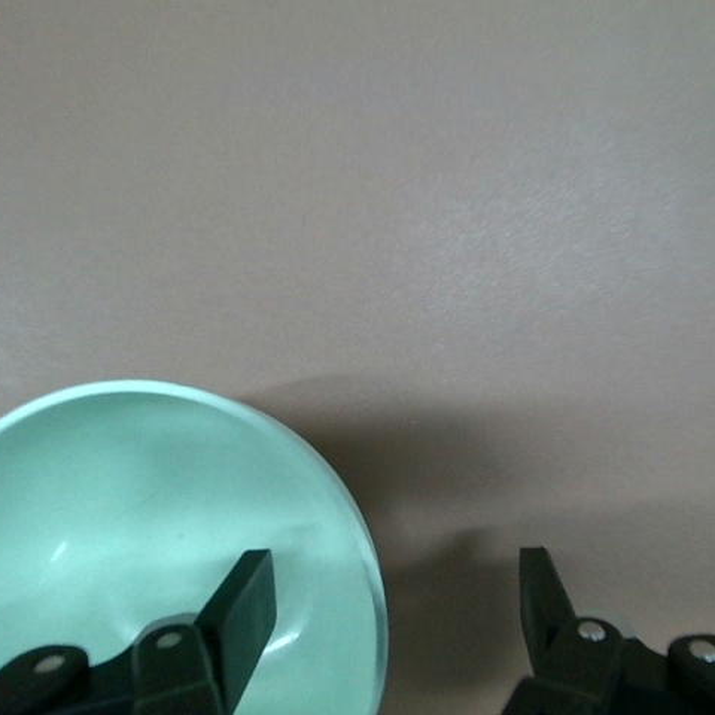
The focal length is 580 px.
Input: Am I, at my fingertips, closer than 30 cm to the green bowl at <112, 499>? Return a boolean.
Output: True
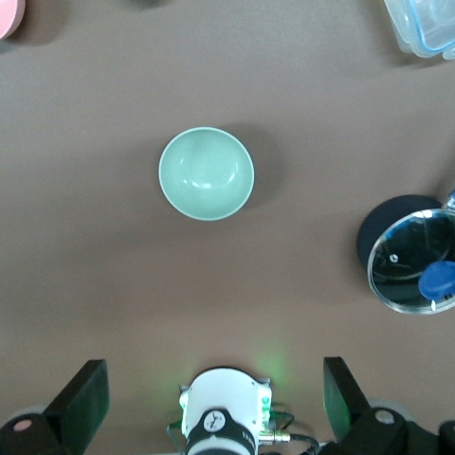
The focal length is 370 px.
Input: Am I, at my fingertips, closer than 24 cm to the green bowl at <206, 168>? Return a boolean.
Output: False
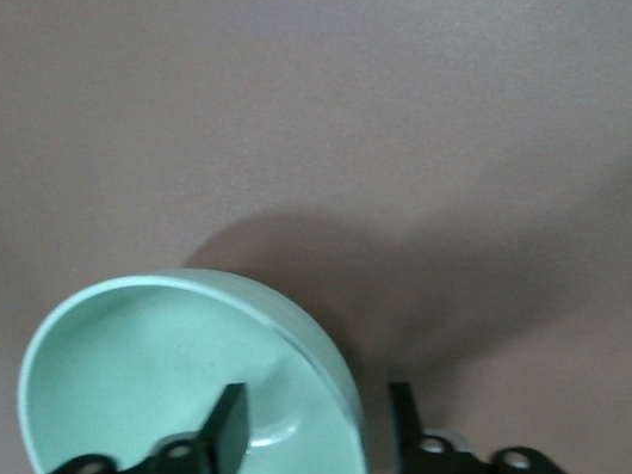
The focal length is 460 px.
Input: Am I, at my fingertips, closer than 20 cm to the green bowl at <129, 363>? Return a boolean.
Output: True
